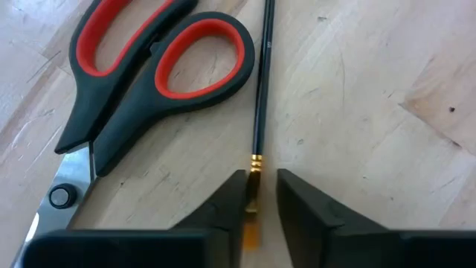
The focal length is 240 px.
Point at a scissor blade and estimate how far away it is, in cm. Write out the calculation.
Location: (75, 175)
Endpoints: (41, 200), (72, 216)
Size in pixels = sqrt((72 - 41)**2 + (216 - 200)**2) = 35 px
Real size ~ 1.5 cm
Depth = focal length * real size / size in pixels = 240 * 1.5 / 35 = 10.3 cm
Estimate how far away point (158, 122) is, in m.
0.109
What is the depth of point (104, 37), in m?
0.111
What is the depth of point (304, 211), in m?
0.073
